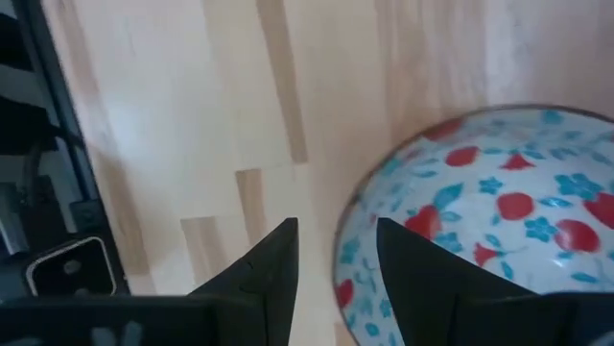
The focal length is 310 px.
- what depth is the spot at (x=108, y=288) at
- Around 19.5 centimetres
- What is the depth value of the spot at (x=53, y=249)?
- Around 17.3 centimetres
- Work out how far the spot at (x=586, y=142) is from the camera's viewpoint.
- Around 10.0 centimetres
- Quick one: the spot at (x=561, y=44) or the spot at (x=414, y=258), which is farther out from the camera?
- The spot at (x=561, y=44)
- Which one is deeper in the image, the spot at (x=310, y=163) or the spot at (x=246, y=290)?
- The spot at (x=310, y=163)
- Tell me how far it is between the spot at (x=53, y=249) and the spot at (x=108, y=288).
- Around 4.1 centimetres
